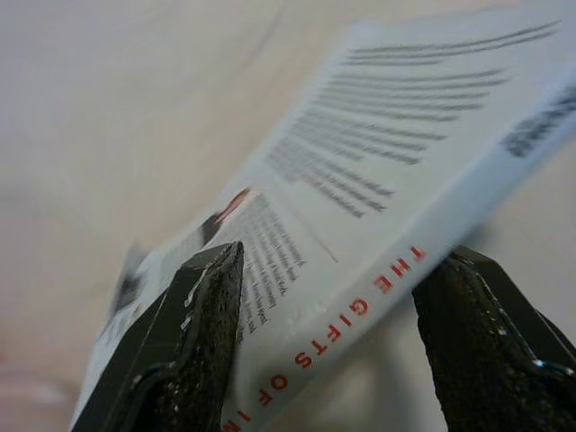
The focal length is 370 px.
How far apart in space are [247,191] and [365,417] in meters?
0.107

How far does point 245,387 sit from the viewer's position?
0.275 feet

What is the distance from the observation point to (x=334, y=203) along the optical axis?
0.365ft

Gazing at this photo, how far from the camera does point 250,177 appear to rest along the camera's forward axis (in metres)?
0.185

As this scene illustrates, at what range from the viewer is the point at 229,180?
0.202 meters

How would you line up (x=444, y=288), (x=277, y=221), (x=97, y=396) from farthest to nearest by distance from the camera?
(x=277, y=221)
(x=444, y=288)
(x=97, y=396)

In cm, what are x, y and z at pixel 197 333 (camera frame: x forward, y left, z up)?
(6.5, 1.6, -2.1)

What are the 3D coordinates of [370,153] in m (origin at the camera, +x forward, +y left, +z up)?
(0.116, -0.025, 0.020)

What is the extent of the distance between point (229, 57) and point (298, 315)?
0.693 feet

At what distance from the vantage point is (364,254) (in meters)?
0.083

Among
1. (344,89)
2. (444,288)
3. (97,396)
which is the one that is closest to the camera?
(97,396)

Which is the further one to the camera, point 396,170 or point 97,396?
point 396,170

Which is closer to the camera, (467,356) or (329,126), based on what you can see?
(467,356)

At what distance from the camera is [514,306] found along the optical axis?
0.064m

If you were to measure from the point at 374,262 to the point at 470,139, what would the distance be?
3.4 cm

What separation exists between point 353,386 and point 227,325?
0.218 feet

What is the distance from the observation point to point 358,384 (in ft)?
0.423

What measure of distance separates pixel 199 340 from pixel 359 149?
83 mm

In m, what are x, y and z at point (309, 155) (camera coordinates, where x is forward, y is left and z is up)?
(0.154, -0.008, 0.025)

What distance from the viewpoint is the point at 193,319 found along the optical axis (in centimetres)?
6.7

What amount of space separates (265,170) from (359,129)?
0.057 meters

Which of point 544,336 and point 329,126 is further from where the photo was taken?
point 329,126

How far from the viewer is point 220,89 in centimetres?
23.7
